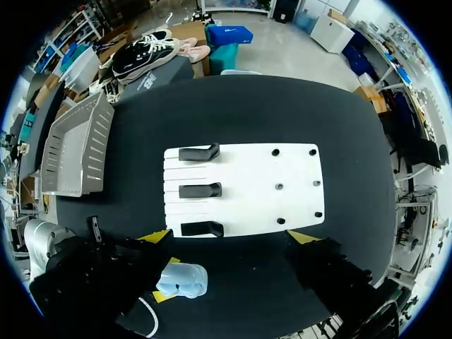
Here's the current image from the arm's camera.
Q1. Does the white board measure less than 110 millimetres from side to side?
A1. No

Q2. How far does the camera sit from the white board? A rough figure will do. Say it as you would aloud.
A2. Two hundred forty-five millimetres

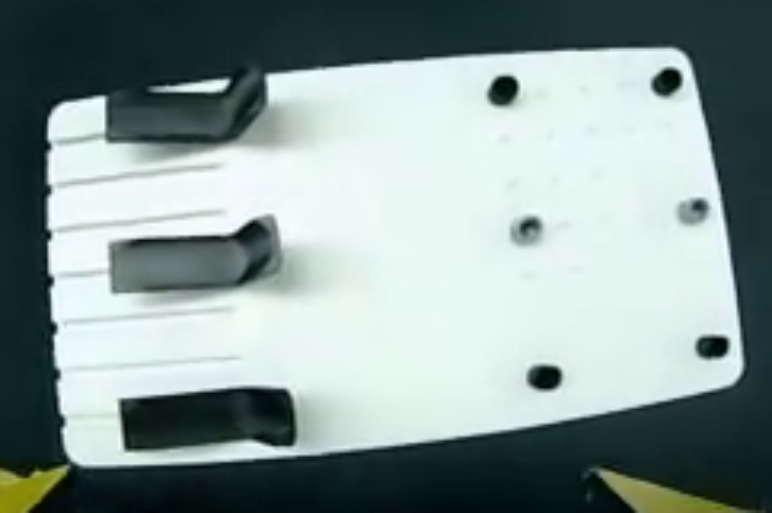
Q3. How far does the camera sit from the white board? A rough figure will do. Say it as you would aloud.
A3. Two hundred sixty-six millimetres

